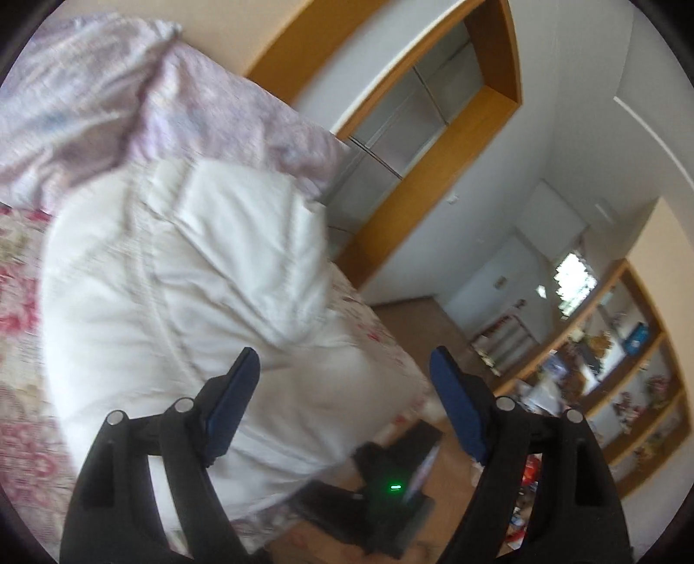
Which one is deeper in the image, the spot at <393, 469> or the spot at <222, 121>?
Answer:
The spot at <222, 121> is the farther one.
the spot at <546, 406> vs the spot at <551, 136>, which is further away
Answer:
I'd go with the spot at <551, 136>.
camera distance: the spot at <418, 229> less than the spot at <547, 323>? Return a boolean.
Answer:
true
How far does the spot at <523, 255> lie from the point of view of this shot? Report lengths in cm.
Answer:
About 391 cm from the camera.
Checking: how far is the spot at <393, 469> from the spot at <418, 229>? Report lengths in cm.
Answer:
About 167 cm, straight-line.
